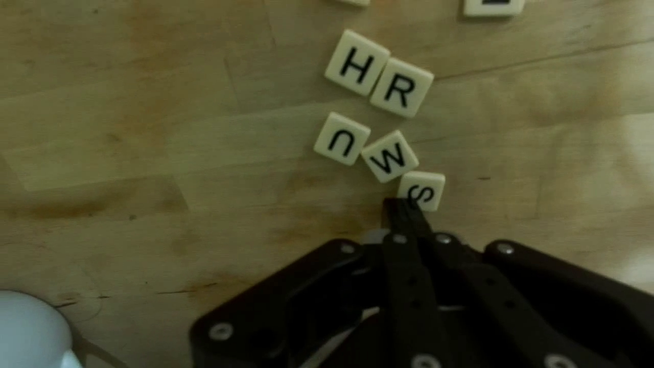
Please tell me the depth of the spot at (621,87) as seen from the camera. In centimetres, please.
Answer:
13.9 cm.
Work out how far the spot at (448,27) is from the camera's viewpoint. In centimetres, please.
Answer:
13.4 cm.
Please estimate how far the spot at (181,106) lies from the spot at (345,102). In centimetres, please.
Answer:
7.0 cm.
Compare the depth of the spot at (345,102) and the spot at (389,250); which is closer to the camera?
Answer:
The spot at (389,250).
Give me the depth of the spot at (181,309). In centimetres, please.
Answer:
23.2 cm.
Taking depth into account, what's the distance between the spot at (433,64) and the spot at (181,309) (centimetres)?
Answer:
20.1 cm.
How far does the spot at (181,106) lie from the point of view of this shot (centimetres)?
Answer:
15.9 cm.
